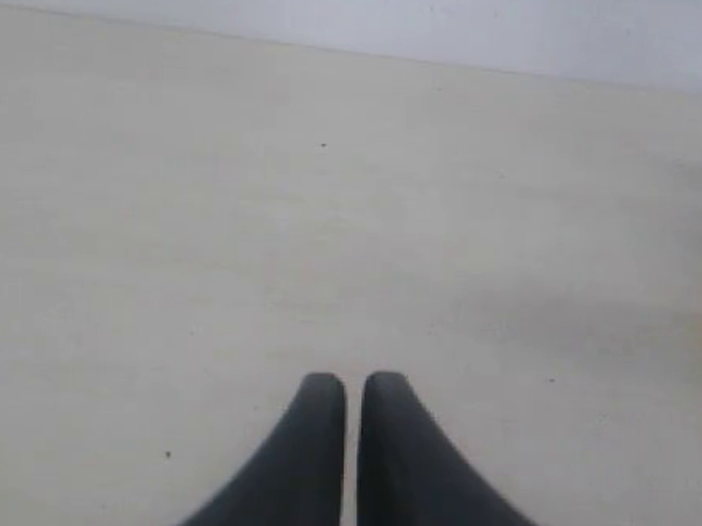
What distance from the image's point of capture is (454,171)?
528 millimetres

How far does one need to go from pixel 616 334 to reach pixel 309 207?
0.619 feet

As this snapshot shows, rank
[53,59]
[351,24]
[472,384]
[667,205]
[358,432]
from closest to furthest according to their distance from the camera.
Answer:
[358,432]
[472,384]
[667,205]
[53,59]
[351,24]

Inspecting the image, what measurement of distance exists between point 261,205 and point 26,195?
130 mm

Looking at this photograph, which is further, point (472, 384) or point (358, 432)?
point (472, 384)

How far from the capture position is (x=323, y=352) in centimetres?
37.2

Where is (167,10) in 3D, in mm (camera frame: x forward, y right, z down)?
(654, -152, -209)

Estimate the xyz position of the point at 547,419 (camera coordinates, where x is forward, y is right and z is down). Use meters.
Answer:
(0.355, 0.089, 0.071)

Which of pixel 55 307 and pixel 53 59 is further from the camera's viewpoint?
pixel 53 59

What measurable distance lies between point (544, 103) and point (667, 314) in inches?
10.36

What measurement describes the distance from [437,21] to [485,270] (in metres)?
0.299

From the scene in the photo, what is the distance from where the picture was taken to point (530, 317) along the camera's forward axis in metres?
0.413

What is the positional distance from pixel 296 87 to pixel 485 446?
35.6 cm

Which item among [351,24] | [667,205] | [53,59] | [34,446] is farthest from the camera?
[351,24]

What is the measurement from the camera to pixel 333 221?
0.462m

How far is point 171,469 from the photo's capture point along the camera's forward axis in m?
0.310

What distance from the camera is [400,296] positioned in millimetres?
413

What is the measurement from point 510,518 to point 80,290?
34.2 cm

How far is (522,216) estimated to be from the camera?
492mm

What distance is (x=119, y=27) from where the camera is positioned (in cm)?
65.1

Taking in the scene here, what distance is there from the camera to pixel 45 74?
566 millimetres

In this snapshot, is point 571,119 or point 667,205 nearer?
point 667,205

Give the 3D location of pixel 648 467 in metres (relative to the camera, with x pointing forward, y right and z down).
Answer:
(0.340, 0.128, 0.088)
